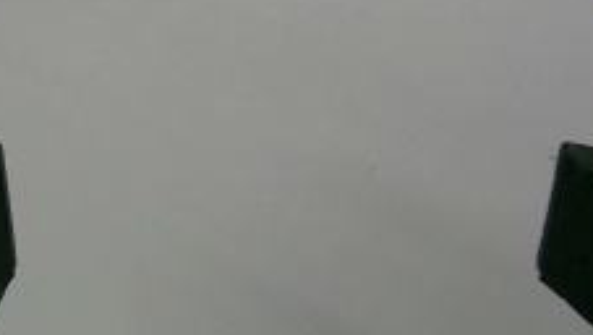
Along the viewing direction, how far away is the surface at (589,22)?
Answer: 0.353 m
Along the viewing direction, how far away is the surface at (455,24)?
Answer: 0.347 m
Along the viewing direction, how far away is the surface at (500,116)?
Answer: 0.295 m
